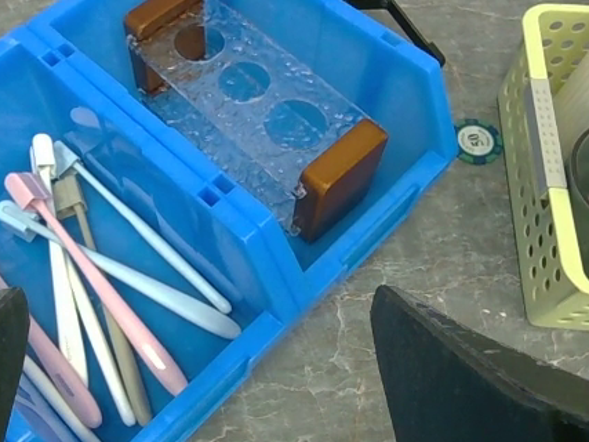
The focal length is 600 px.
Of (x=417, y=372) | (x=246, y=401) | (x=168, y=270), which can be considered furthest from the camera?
(x=168, y=270)

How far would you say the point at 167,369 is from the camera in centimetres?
35.7

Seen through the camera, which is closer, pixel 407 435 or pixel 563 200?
pixel 407 435

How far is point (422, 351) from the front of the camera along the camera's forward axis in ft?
0.389

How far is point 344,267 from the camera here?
35.8 centimetres

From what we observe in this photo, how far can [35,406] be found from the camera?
32.6 centimetres

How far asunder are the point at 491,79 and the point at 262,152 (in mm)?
232

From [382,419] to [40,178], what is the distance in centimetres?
27.3

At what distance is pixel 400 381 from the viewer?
13.2 cm

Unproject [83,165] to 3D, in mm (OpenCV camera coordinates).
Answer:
(-155, -41, 420)

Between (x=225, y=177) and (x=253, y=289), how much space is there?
66 millimetres

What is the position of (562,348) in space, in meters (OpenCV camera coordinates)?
(0.168, 0.082, 0.406)

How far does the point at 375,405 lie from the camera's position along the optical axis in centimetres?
37.7

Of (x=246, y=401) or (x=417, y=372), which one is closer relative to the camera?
(x=417, y=372)

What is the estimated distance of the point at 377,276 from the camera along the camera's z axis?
41.6 cm

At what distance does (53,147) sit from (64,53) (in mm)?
90

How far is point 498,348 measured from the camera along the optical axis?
0.107 metres

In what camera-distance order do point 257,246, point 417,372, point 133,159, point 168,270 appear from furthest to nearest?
point 168,270
point 133,159
point 257,246
point 417,372

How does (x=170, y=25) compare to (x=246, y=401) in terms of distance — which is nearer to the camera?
(x=246, y=401)

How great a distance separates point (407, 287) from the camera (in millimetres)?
415

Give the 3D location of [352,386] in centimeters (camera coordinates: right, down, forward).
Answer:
(3.5, 10.3, 38.1)

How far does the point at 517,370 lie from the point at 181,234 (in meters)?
0.287

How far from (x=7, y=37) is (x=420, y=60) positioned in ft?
0.811
